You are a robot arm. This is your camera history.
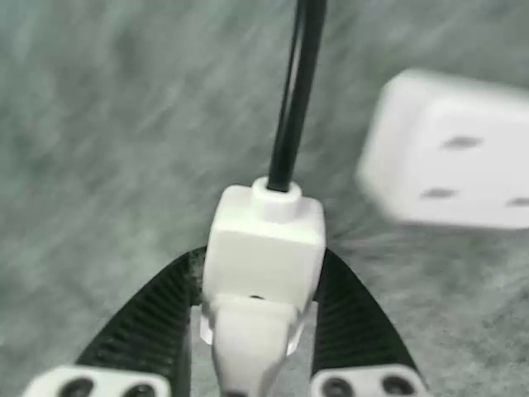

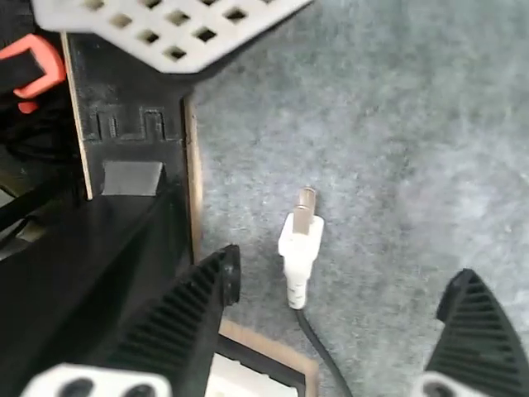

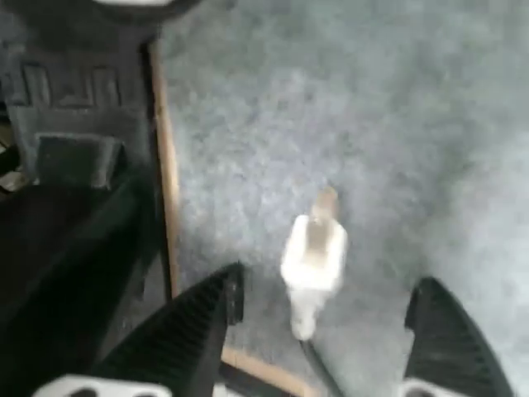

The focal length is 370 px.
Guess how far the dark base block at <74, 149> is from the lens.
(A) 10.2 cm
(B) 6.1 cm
A
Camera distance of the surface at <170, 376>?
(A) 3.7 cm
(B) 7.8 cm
B
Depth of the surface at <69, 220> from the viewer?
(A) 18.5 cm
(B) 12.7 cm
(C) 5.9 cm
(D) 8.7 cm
D
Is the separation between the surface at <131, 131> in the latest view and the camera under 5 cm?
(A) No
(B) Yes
A
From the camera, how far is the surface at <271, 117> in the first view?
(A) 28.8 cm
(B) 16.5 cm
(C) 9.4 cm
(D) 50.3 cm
C
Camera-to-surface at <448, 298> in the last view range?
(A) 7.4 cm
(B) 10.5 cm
B
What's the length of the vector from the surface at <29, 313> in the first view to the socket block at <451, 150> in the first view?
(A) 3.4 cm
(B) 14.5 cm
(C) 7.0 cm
B
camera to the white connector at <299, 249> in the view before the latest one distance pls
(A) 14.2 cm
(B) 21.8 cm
A
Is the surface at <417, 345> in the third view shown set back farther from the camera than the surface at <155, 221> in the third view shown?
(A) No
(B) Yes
A
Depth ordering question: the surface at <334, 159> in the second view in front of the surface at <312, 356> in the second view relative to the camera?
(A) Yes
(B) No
A
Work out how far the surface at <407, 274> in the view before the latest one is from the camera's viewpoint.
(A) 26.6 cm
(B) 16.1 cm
B
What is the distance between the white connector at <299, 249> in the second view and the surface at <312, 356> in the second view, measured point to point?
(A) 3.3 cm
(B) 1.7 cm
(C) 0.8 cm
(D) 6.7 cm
D
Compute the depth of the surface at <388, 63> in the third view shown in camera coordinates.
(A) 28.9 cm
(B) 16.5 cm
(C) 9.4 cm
C
